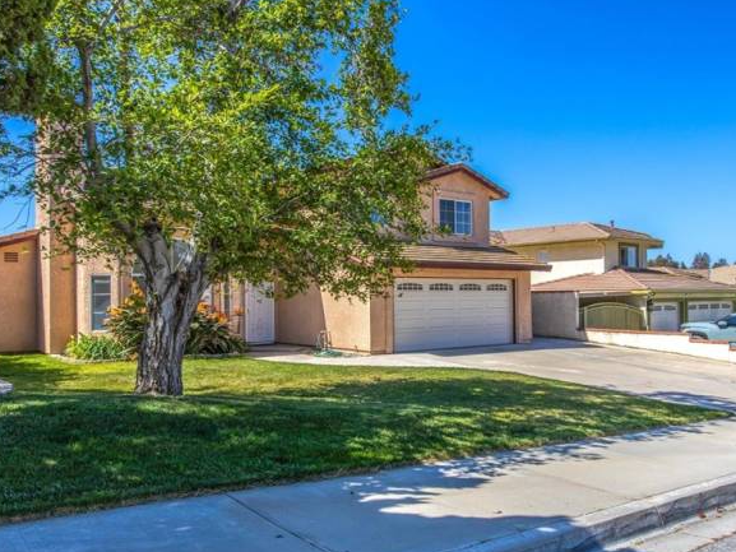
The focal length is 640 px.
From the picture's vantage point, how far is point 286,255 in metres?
10.9

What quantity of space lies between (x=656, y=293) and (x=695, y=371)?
10.3 meters

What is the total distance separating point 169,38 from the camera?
995cm

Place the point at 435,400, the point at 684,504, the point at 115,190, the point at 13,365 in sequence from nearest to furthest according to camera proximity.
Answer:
1. the point at 684,504
2. the point at 115,190
3. the point at 435,400
4. the point at 13,365

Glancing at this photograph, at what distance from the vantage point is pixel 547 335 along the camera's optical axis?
85.0 ft

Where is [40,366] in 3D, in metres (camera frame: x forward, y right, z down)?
(15.29, -7.58, 2.10)

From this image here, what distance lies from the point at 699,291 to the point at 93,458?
29.0 metres

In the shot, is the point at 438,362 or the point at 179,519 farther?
the point at 438,362

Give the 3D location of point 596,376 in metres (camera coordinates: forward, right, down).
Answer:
(15.46, 5.60, 2.47)

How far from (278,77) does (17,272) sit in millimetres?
12183

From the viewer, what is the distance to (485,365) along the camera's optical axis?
16826 mm

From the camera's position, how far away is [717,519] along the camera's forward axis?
5927mm

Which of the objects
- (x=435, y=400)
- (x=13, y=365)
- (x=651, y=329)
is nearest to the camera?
(x=435, y=400)

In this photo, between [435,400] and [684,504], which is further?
[435,400]

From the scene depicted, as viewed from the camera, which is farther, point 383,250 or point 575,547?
point 383,250

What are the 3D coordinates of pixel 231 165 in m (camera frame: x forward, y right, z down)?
(8.07, -1.68, -1.37)

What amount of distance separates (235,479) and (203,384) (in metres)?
6.85

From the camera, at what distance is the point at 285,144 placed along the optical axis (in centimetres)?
997

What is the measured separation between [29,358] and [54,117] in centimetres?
1053

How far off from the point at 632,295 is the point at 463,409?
1946cm

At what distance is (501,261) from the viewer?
2147 centimetres

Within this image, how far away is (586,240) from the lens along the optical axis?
3078 centimetres

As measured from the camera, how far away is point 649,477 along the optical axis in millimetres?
6743
